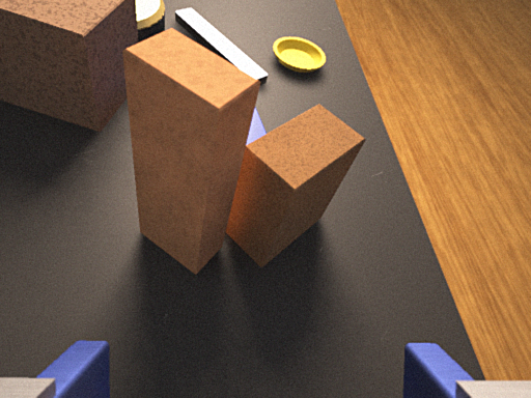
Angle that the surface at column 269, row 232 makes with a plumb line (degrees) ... 0
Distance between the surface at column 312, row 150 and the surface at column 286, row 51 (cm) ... 21.8
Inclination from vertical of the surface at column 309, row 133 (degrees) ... 90
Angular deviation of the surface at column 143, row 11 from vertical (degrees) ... 89
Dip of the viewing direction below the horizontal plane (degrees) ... 51
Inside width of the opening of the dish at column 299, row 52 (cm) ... 4.4
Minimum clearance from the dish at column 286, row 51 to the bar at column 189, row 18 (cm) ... 2.6
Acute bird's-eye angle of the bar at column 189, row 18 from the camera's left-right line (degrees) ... 48
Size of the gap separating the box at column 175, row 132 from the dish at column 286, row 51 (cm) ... 18.3
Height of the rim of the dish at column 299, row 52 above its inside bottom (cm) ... 0.8
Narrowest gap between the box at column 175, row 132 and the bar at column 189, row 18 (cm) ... 14.1
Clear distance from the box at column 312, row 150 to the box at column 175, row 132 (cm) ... 0.8
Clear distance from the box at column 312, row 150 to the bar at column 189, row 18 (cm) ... 10.7
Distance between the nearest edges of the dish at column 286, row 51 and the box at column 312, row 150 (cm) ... 13.3
